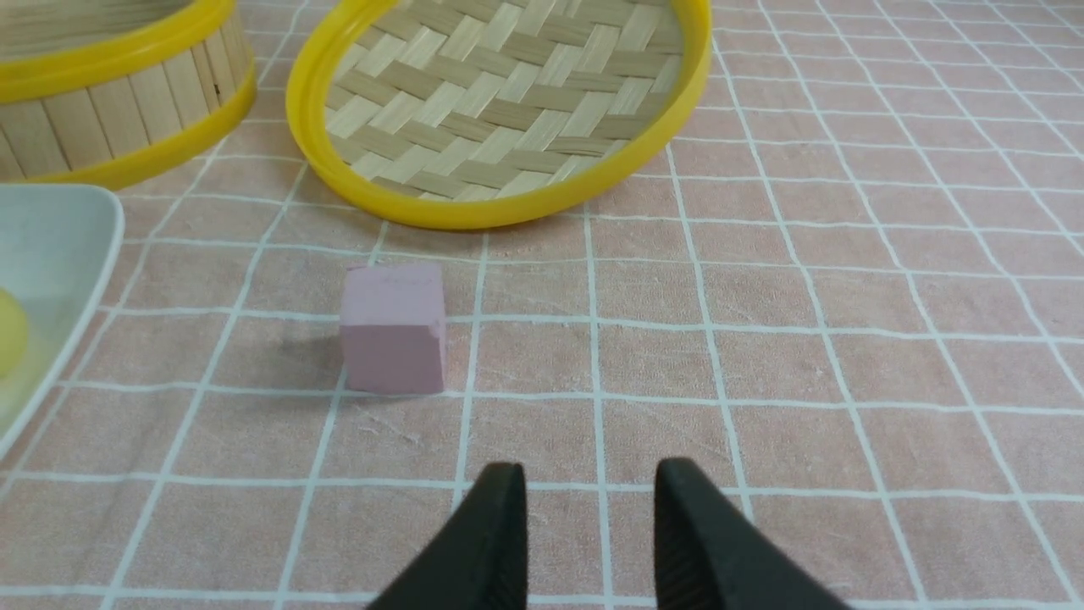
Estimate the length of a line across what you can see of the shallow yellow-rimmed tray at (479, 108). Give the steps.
Real size ≈ 20.9 cm
Edges: (288, 114), (688, 114)
Size in pixels = 688 - 288 = 400 px
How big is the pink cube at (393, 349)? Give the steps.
Real size ≈ 4.7 cm
Edges: (393, 266), (393, 394)
Size in pixels = 394 - 266 = 128 px
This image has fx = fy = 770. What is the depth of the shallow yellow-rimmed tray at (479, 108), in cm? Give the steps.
Depth = focal length × real size / size in pixels = 770 × 20.9 / 400 = 40.2 cm
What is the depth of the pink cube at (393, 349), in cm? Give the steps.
Depth = focal length × real size / size in pixels = 770 × 4.7 / 128 = 28.3 cm
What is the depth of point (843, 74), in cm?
51.1
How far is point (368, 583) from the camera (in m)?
0.231
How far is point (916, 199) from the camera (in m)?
0.399
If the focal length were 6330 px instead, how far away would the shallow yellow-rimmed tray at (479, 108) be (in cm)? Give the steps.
Depth = focal length × real size / size in pixels = 6330 × 20.9 / 400 = 330.7 cm
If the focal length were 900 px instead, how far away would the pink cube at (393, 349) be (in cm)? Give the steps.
Depth = focal length × real size / size in pixels = 900 × 4.7 / 128 = 33.0 cm
